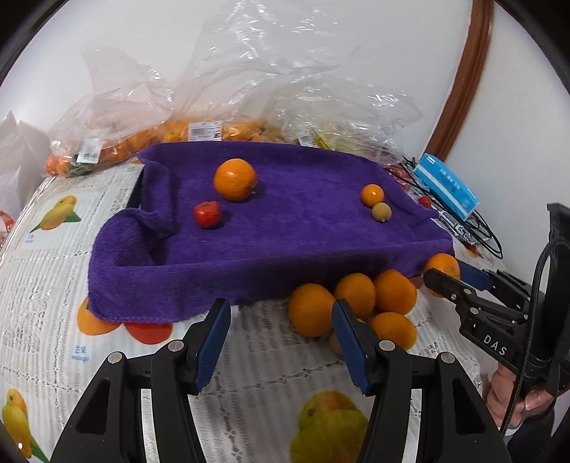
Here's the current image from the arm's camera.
**Measure the width of the small red fruit @ x=206, y=213 from the image.**
~0.024 m

**Which has the larger depth value, the small red fruit @ x=206, y=213 or the purple towel @ x=305, y=227?**
The purple towel

**Along the viewing direction, how far away is the smaller orange @ x=371, y=195?**
~0.258 m

